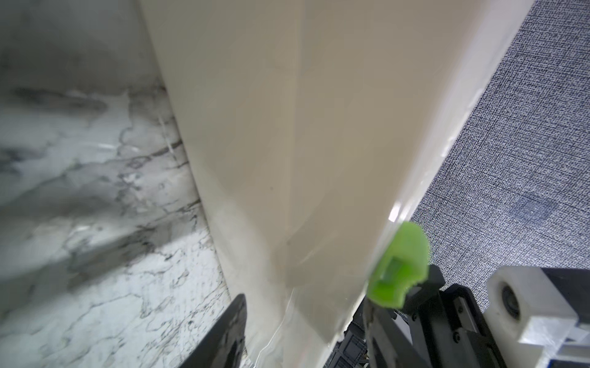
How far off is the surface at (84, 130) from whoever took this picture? ~52 millimetres
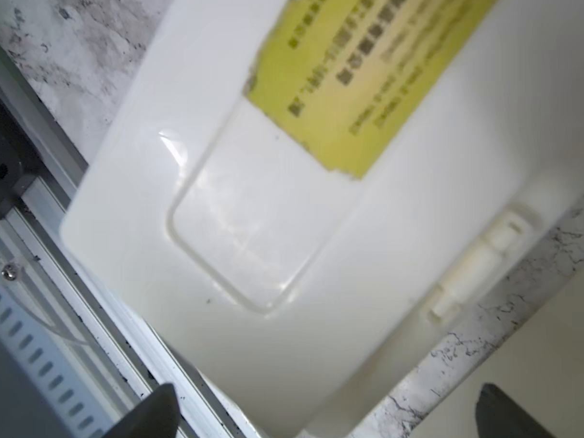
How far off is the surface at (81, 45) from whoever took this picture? ~195 millimetres
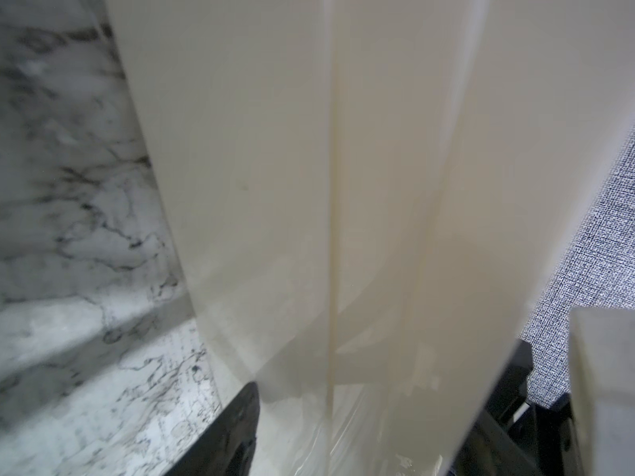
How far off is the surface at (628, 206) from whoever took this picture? ~414 millimetres
